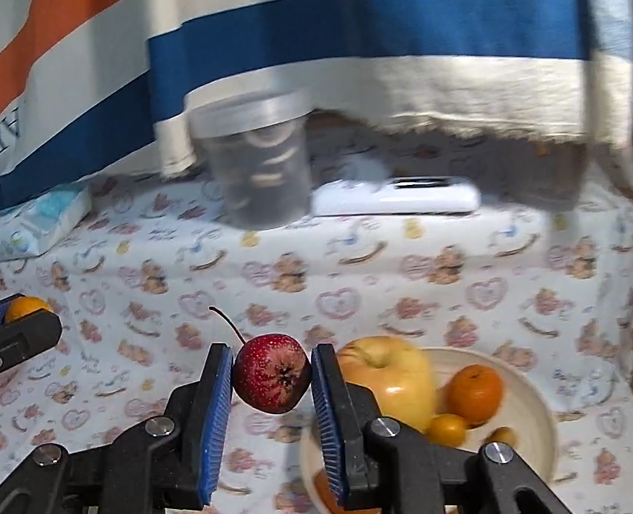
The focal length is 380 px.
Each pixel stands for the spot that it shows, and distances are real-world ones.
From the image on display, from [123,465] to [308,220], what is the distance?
0.880 feet

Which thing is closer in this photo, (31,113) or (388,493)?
(388,493)

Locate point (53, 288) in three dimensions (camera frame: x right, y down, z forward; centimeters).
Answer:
(-30.1, 3.7, 36.0)

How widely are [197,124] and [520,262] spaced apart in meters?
0.29

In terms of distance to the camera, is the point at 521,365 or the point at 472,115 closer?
the point at 472,115

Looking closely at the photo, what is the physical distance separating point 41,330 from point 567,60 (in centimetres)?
32.5

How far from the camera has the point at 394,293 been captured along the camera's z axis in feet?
1.03

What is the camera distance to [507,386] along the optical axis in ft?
0.93

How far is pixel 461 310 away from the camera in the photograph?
1.047 feet

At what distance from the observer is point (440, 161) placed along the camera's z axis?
0.36m

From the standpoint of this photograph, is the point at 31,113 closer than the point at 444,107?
No

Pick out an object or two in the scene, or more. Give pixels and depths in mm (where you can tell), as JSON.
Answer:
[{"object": "cream plate", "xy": [533, 417], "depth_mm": 249}, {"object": "bear-print cloth", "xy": [456, 272], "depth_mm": 301}, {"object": "clear lidded tub", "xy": [256, 162]}, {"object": "big yellow-red apple", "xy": [391, 381], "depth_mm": 240}, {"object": "small red stemmed fruit", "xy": [271, 381], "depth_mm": 111}, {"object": "white flat box", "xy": [395, 198], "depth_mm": 296}]

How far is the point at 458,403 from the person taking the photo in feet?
0.86

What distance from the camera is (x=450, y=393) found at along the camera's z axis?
27.4 cm

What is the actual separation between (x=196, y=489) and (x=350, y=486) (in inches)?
1.21

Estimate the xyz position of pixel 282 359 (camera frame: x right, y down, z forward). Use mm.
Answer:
(-10, 32, 114)

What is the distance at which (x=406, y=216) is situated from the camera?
29.9cm

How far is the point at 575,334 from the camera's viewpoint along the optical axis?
27.9 centimetres
